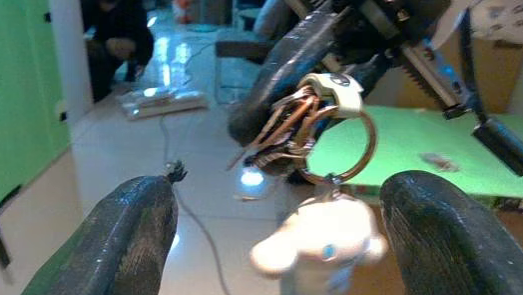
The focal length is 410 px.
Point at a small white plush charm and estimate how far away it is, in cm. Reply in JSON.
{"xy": [329, 236], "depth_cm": 13.9}
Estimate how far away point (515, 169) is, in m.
0.187
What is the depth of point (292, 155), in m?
0.133
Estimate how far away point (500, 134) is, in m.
0.187
